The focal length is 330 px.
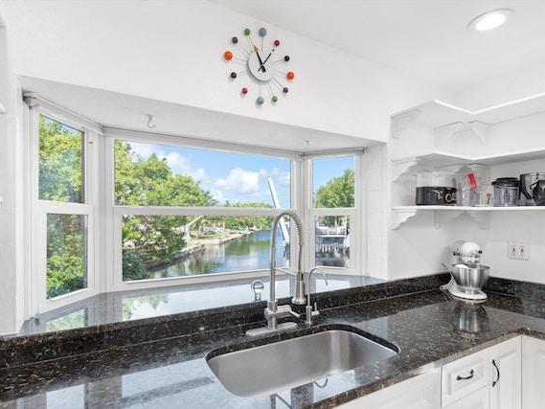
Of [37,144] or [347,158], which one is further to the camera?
[347,158]

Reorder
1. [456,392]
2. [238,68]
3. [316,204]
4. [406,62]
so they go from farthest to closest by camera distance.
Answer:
1. [316,204]
2. [406,62]
3. [238,68]
4. [456,392]

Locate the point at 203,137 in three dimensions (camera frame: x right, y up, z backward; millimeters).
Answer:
(-408, 399, -1963)

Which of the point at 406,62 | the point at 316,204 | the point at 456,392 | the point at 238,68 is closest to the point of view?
the point at 456,392

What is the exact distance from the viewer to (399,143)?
2081 mm

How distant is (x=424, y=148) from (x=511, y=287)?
106cm

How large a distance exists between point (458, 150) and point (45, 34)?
2.47 metres

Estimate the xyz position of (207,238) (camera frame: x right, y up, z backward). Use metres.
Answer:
(-0.41, -0.22, -2.08)

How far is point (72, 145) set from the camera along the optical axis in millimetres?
1629

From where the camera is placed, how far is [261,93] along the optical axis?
62.4 inches

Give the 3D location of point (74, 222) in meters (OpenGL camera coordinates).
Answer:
(-0.96, -0.09, -1.63)

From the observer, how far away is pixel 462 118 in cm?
205

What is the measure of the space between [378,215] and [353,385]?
1231 millimetres

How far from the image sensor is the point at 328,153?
2.27 metres

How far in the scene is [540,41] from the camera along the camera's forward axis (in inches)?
66.0

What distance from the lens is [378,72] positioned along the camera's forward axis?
1.99 meters

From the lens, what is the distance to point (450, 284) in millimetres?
2111

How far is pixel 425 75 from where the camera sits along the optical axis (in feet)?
6.99

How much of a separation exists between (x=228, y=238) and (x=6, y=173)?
1215 mm

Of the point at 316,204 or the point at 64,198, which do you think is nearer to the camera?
the point at 64,198

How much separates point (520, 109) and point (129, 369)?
237cm

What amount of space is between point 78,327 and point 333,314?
115 cm

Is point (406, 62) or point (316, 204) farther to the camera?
point (316, 204)
